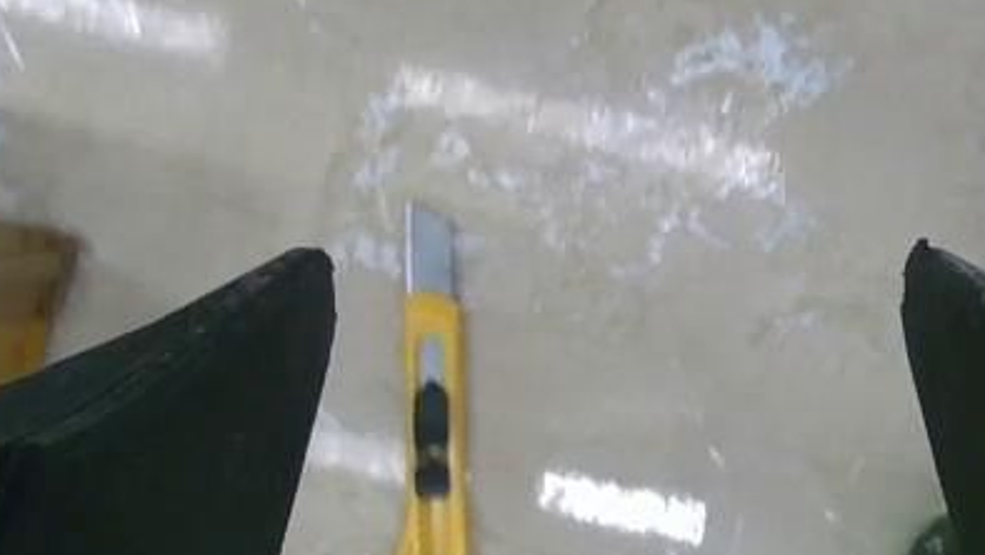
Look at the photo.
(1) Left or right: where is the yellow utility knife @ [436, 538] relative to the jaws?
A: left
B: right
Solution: A
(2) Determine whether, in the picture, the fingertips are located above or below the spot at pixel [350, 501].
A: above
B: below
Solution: A
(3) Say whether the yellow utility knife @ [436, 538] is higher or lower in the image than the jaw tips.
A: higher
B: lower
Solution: B
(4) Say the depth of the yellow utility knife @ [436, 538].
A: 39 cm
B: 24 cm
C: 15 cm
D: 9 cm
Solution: A
